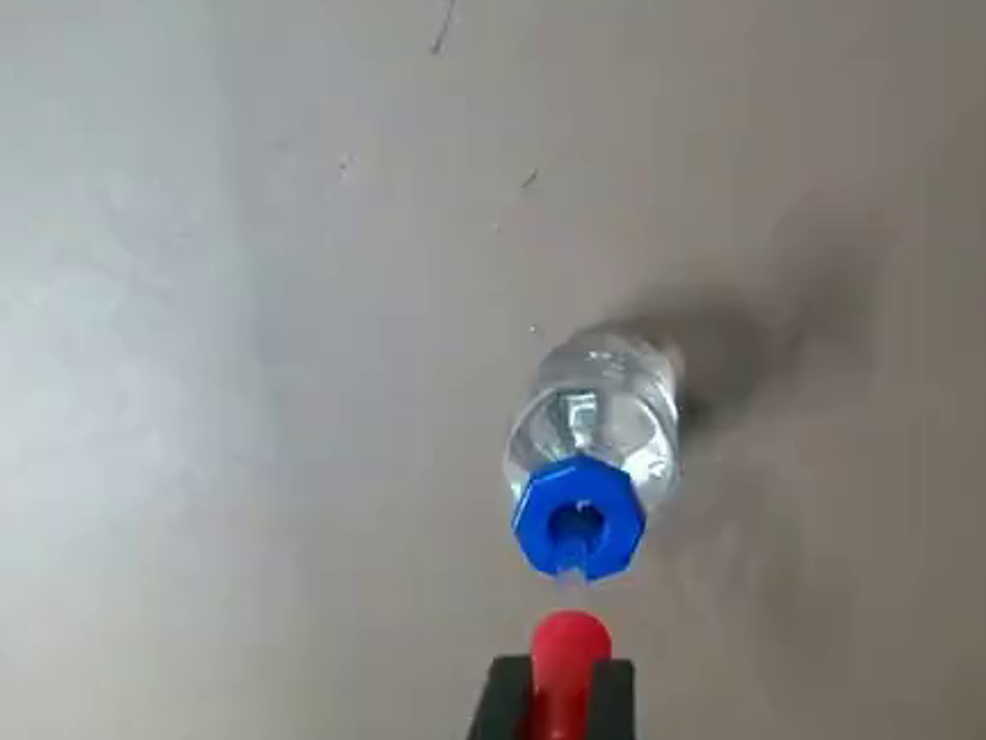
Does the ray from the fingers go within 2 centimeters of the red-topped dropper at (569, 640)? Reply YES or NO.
YES
